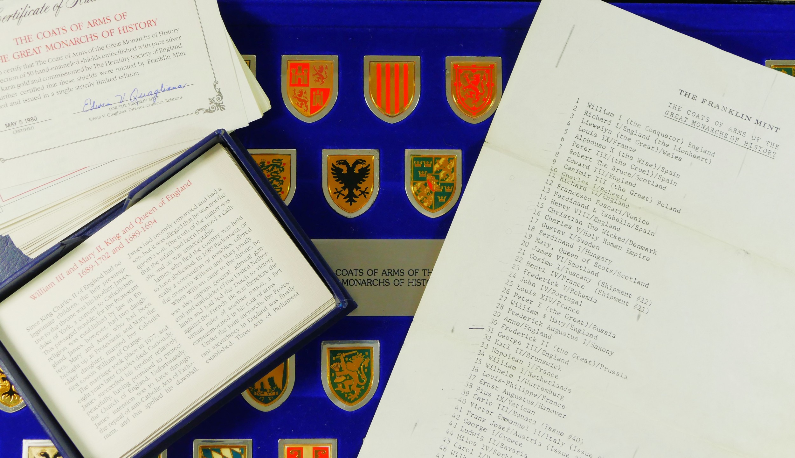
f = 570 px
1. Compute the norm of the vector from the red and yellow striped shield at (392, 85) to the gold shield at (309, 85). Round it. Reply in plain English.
The distance is about 2 inches.
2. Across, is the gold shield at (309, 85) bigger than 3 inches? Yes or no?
no
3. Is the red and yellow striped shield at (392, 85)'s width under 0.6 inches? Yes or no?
no
